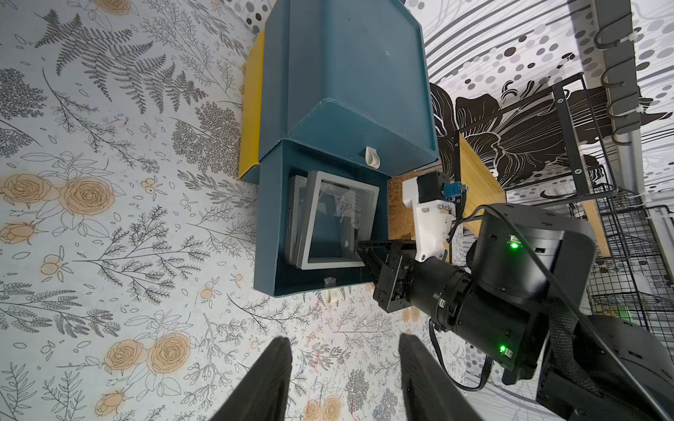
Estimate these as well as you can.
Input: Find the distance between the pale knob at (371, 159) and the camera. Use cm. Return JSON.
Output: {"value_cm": 27.6}
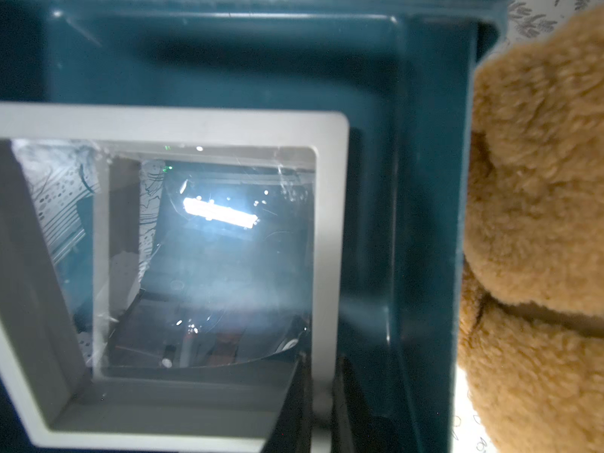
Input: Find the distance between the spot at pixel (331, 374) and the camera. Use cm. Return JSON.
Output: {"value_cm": 7.9}
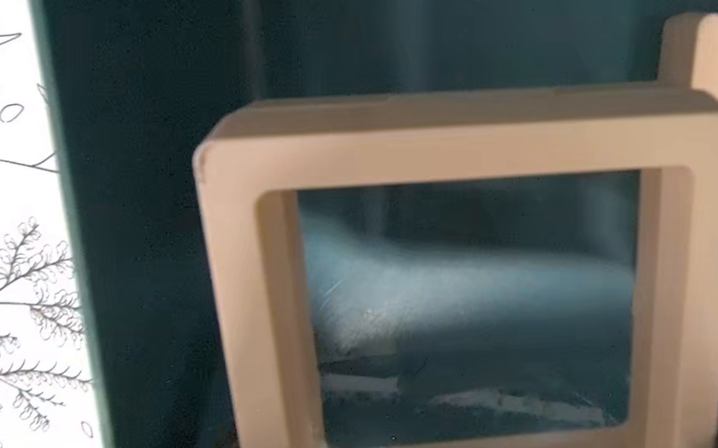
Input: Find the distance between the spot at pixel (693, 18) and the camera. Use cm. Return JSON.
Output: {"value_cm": 10.2}
